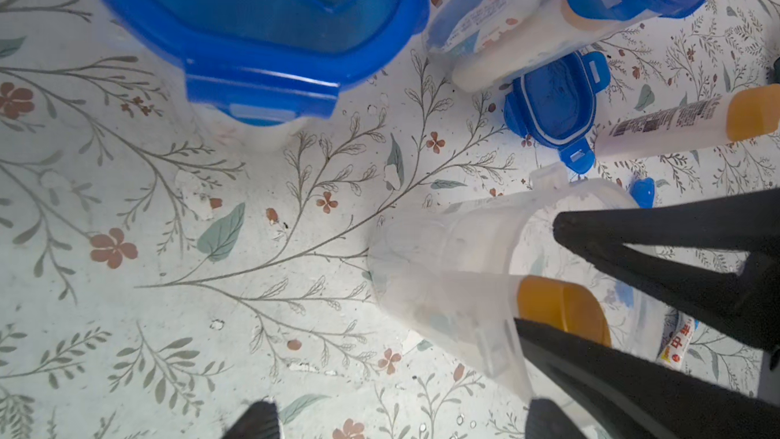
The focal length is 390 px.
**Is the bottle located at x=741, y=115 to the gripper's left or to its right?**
Relative to the gripper, the bottle located at x=741, y=115 is on the right.

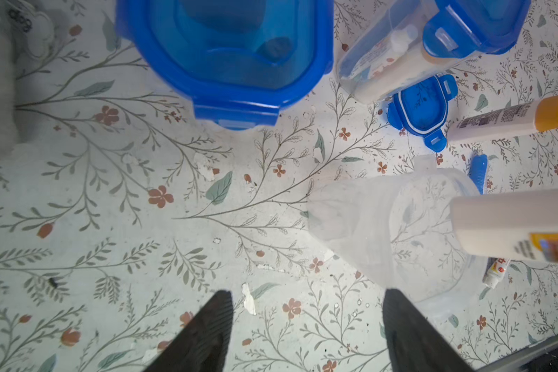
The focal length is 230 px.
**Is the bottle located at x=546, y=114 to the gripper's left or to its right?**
Relative to the gripper, the bottle located at x=546, y=114 is on the right.

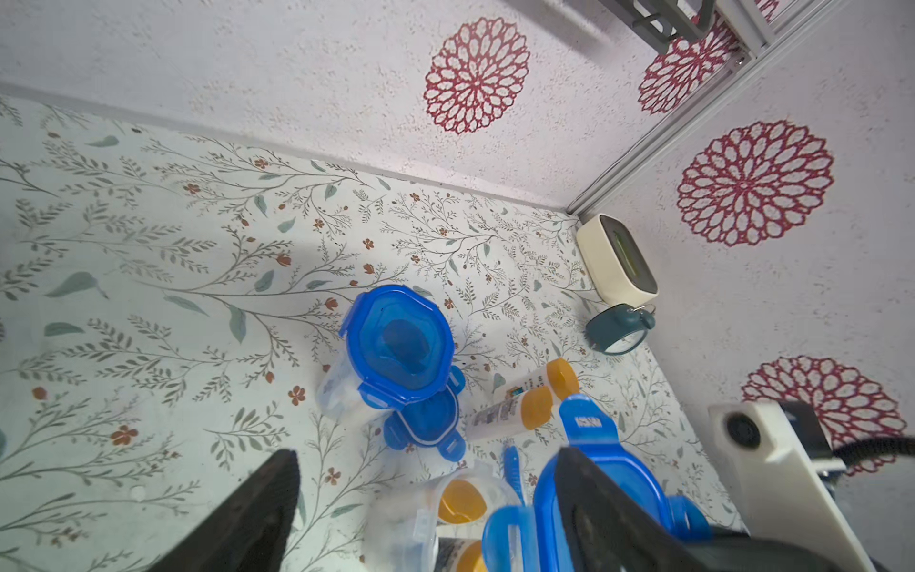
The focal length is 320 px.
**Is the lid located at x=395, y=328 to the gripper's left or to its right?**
Relative to the gripper, the lid located at x=395, y=328 is on the left.

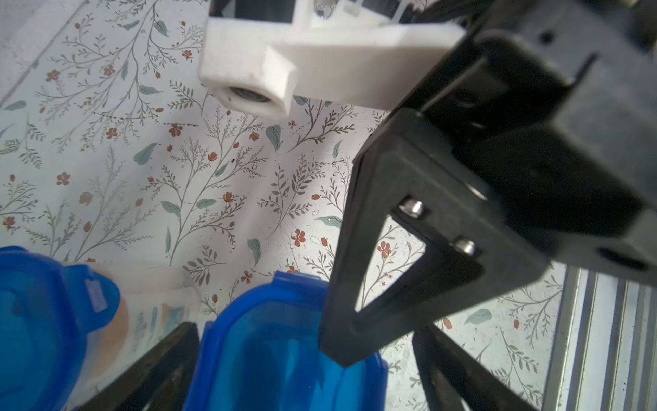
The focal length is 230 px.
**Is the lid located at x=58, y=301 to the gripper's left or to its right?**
Relative to the gripper, the lid located at x=58, y=301 is on the left.

